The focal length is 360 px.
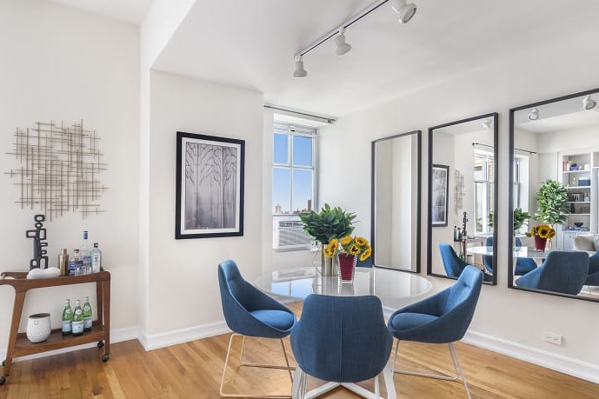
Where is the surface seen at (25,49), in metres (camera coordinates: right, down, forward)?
(-2.27, -1.24, 2.98)

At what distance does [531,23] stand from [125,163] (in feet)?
11.6

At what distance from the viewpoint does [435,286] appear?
12.3ft

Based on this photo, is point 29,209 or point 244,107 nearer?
point 29,209

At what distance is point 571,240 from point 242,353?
2728 millimetres

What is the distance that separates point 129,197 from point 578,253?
3846 millimetres

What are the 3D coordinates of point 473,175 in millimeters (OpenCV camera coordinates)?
(1639, -228, 3428)

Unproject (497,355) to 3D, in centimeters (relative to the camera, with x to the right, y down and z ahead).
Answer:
(170, 134, 310)

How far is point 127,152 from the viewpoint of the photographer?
3459 millimetres

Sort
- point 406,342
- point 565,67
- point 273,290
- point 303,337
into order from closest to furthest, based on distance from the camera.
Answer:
point 303,337
point 273,290
point 565,67
point 406,342

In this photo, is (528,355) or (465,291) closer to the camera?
(465,291)

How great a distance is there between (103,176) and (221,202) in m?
1.10

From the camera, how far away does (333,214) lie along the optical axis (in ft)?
8.69

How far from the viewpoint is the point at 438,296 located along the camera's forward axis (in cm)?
268

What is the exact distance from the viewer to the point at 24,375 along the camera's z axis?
2.70m

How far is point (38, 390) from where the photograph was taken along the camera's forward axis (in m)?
2.46

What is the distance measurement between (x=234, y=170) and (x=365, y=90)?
166cm

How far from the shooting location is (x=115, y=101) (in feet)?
11.2

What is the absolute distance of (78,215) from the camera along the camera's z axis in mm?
3187

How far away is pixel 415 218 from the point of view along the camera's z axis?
3977 mm

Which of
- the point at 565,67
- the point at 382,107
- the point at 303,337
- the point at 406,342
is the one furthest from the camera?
the point at 382,107

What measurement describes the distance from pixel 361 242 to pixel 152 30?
2.51m
